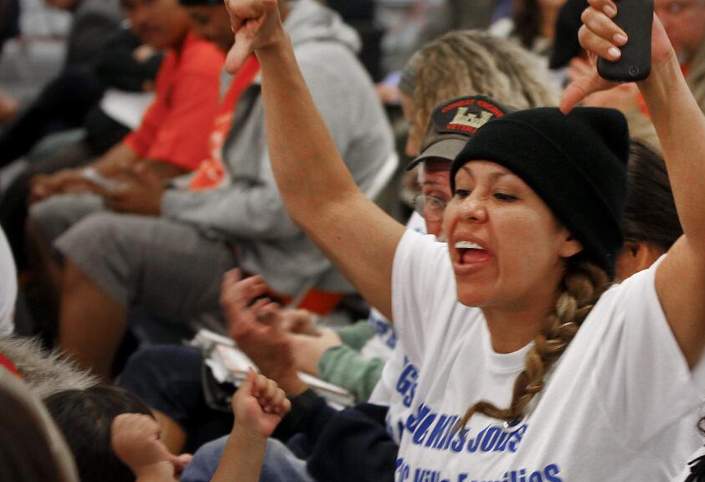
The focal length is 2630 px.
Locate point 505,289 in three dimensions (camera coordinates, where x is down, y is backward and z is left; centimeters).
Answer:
(7, -406, -24)

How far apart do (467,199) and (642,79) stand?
64cm

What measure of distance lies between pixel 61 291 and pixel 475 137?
171 inches

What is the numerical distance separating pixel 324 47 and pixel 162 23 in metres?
1.34

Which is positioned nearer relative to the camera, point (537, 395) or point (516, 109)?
point (537, 395)

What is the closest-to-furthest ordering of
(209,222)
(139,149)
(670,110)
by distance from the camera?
(670,110) < (209,222) < (139,149)

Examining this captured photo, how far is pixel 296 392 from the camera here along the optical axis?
188 inches

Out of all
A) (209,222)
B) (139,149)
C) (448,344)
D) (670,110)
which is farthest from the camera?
(139,149)

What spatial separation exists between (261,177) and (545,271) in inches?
139

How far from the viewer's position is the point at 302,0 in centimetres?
814

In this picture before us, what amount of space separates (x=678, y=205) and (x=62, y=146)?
280 inches

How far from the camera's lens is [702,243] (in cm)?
354

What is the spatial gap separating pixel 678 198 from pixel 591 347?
0.45 m

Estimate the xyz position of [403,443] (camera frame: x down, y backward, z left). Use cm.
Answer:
(35, -447, -9)

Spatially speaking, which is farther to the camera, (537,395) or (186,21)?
(186,21)

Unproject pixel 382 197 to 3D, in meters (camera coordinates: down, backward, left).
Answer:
(-0.13, -7.95, -0.09)

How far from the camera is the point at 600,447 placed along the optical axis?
3921 millimetres

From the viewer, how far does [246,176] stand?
770 centimetres

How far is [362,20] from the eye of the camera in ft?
45.8

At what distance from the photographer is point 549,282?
4156mm

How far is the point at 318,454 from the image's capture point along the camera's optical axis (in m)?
4.79

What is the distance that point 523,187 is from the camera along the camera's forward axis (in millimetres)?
4044

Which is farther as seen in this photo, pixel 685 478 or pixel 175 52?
pixel 175 52
